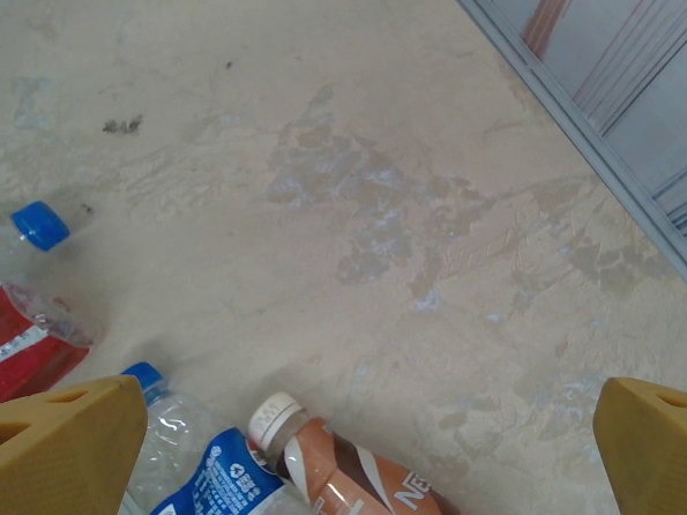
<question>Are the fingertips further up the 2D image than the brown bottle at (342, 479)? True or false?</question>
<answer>True.</answer>
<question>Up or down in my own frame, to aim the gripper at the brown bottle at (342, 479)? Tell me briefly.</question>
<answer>Move down.</answer>
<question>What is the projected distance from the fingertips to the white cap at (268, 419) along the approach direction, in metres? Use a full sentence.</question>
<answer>Counting only the direction the gripper points, the white cap at (268, 419) is ahead of the jaw tips by 0.113 m.</answer>
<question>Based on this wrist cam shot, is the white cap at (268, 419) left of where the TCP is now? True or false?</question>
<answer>true</answer>
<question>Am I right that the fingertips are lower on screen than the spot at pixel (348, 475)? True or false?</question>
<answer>False.</answer>
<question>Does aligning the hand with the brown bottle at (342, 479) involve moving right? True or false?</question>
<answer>false</answer>
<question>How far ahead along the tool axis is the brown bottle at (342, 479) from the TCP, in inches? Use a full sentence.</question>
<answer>The gripper's remaining advance to be level with the brown bottle at (342, 479) is 3.3 in.</answer>
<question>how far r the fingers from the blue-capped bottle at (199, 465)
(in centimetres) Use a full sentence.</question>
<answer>The Euclidean distance from the gripper fingertips to the blue-capped bottle at (199, 465) is 19.8 cm.</answer>
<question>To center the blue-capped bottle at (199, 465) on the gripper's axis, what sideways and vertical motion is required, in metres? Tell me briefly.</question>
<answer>Shift 0.092 m left and 0.149 m down.</answer>
